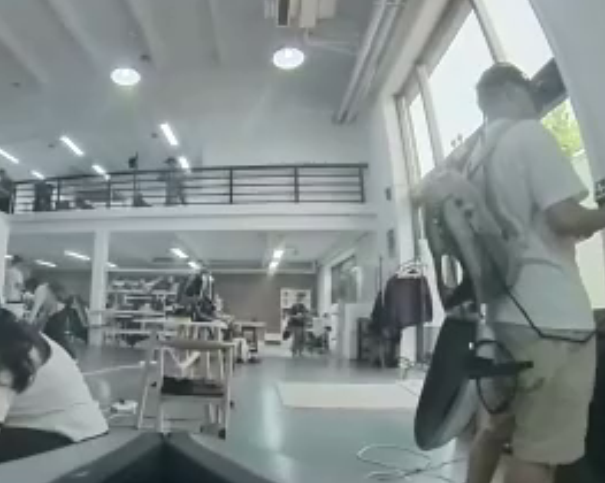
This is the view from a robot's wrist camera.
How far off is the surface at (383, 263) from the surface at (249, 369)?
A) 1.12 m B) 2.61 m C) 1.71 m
B) 2.61 m
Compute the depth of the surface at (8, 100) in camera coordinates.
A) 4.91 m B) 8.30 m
A) 4.91 m
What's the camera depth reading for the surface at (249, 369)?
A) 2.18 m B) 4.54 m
B) 4.54 m
